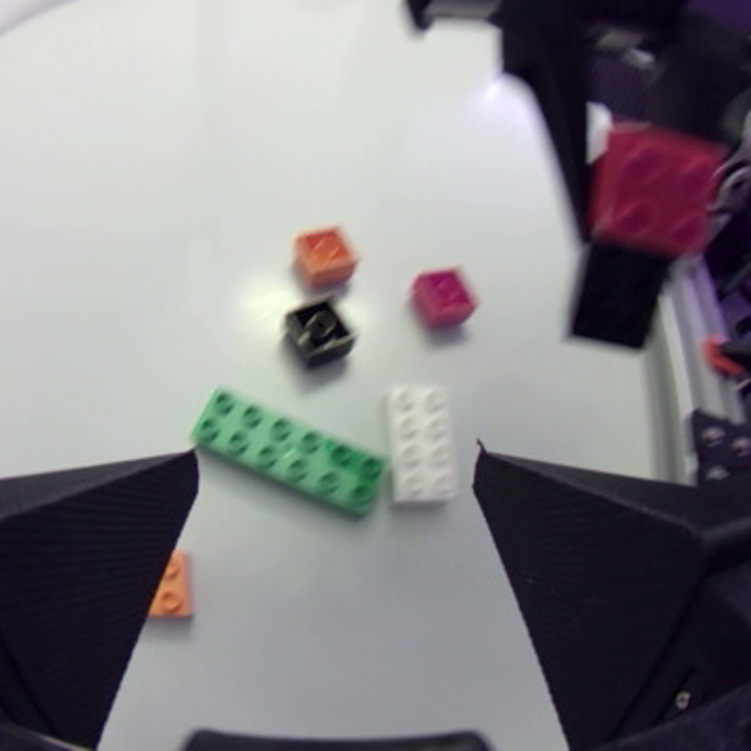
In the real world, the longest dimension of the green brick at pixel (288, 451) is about 101 millimeters.
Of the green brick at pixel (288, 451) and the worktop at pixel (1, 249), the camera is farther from the worktop.
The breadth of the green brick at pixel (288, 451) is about 33 millimeters.
